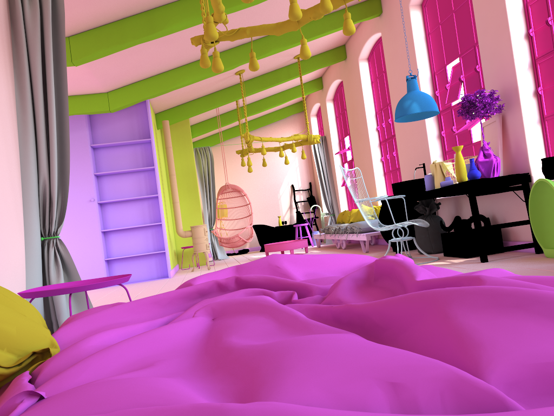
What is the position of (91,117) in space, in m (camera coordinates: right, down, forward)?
(-3.14, -1.62, 8.11)

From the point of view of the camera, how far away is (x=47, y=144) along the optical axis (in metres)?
3.56

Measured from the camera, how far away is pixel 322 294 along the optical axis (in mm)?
1509

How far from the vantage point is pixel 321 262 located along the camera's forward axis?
82.4 inches

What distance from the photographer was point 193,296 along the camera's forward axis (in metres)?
1.64

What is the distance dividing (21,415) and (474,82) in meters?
6.29

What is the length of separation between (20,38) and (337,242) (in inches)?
272

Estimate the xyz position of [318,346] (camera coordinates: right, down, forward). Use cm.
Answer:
(7, 22, 80)

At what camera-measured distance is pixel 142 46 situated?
20.0 feet

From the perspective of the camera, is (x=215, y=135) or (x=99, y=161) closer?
(x=99, y=161)

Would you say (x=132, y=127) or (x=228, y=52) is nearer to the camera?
(x=228, y=52)

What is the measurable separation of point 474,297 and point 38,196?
3329 millimetres

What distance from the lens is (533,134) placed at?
4.87 m

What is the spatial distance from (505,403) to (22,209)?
3.30 m

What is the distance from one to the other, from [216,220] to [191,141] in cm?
178

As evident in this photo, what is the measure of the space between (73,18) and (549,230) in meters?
5.10

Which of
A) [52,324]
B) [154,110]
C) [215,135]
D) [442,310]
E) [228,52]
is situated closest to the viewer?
[442,310]

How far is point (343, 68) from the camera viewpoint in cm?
1017

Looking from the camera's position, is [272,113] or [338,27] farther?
[272,113]

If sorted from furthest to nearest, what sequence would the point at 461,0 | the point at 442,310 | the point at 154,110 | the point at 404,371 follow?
the point at 154,110 > the point at 461,0 > the point at 442,310 > the point at 404,371

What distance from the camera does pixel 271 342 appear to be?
91 cm

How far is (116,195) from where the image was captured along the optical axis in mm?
8105

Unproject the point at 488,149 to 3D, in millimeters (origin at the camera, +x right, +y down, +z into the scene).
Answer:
(2190, -660, 4972)
